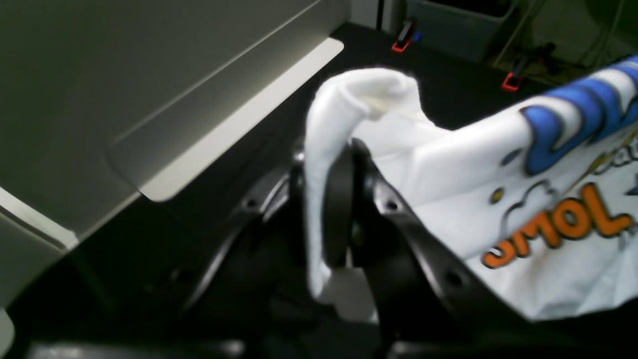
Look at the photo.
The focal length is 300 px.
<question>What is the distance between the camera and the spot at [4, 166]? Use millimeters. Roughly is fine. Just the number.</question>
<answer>325</answer>
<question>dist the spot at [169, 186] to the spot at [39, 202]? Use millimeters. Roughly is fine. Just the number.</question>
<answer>148</answer>
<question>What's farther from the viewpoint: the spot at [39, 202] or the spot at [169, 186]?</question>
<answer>spot at [169, 186]</answer>
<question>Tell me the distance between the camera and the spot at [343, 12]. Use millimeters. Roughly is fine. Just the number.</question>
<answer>657</answer>
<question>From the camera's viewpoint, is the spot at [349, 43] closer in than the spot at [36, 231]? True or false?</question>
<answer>false</answer>
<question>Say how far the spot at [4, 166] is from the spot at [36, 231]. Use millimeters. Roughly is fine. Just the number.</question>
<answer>106</answer>
